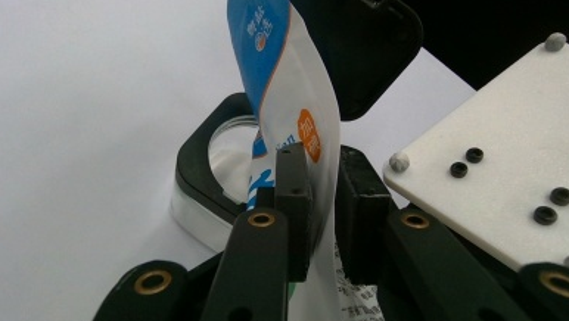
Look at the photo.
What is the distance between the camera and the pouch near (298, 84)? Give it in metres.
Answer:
0.107
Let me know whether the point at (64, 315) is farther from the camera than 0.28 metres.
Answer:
no
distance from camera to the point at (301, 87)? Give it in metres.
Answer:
0.106
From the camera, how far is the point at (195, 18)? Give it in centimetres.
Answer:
32.4
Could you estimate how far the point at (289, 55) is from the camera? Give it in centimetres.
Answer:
10.9
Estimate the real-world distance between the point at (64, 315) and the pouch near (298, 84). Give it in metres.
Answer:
0.189
